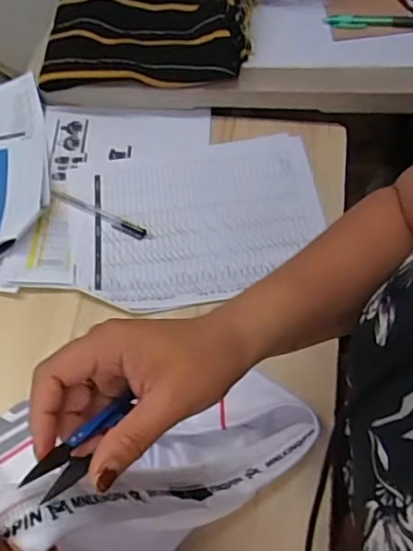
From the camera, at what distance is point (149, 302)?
58.8cm

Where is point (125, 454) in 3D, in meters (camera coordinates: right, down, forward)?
(-0.039, 0.085, 0.270)

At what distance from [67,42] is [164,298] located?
37.0 centimetres

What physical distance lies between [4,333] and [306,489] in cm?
34.6

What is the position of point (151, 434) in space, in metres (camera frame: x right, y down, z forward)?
(-0.027, 0.077, 0.276)

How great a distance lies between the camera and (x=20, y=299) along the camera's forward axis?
1.981 ft

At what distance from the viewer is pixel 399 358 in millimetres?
302

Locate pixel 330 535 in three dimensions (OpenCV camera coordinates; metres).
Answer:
(0.102, 0.214, 0.466)

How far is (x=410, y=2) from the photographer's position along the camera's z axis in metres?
0.737

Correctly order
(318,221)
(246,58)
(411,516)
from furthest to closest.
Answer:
(246,58) > (318,221) > (411,516)

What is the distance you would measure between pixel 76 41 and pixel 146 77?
111 mm

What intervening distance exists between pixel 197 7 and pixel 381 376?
23.21 inches

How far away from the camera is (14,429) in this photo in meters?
0.524

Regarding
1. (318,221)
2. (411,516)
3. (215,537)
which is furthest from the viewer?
(318,221)

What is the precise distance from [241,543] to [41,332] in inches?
11.62

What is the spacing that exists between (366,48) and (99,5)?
14.09 inches

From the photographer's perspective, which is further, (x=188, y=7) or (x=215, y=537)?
(x=188, y=7)

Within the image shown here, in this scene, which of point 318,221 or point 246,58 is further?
point 246,58

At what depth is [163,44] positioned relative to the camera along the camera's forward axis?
0.713 m

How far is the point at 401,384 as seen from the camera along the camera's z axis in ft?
0.983

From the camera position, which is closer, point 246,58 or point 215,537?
point 215,537

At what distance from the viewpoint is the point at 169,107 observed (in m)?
0.720

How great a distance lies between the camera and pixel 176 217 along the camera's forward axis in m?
0.643
